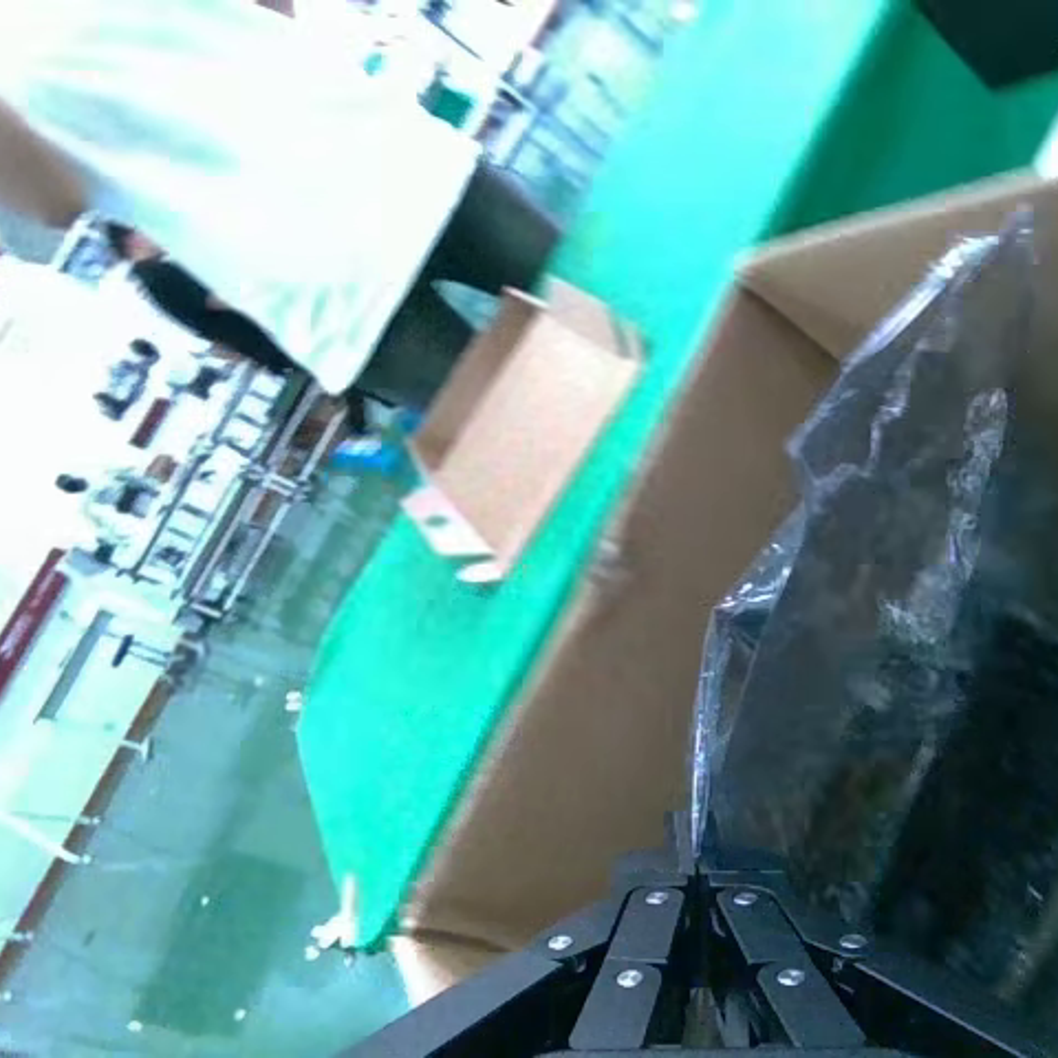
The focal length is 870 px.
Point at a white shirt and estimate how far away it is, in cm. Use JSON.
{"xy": [230, 133], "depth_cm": 102.7}
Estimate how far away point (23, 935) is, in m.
7.23
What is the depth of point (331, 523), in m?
5.81
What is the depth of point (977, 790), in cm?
24.7
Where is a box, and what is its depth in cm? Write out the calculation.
Pixel: (534, 391)
Endpoints: (432, 545), (594, 299)
Size in the image = √((594 - 432)² + (545 - 299)²) = 295 px
True size ≈ 29.8 cm
Depth = focal length × true size / size in the image = 870 × 29.8 / 295 = 87.9 cm
